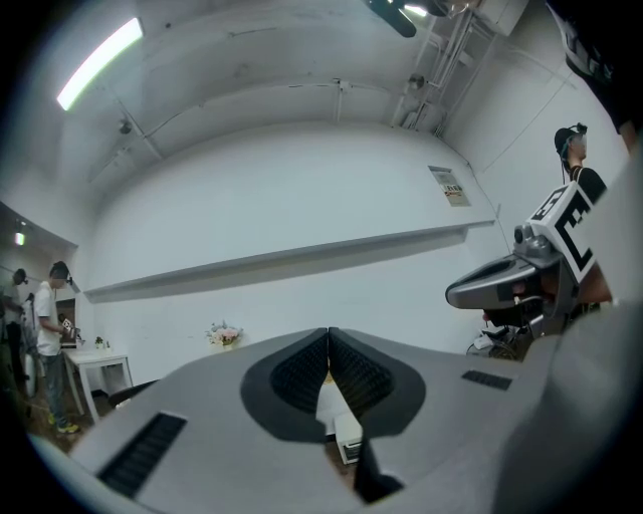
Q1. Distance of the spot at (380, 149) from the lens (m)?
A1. 1.37 m

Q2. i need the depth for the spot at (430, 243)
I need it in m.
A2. 1.26 m

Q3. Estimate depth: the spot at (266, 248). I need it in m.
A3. 0.94 m

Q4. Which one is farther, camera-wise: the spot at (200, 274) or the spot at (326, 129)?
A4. The spot at (326, 129)

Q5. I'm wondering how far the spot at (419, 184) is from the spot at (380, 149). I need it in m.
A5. 0.57 m

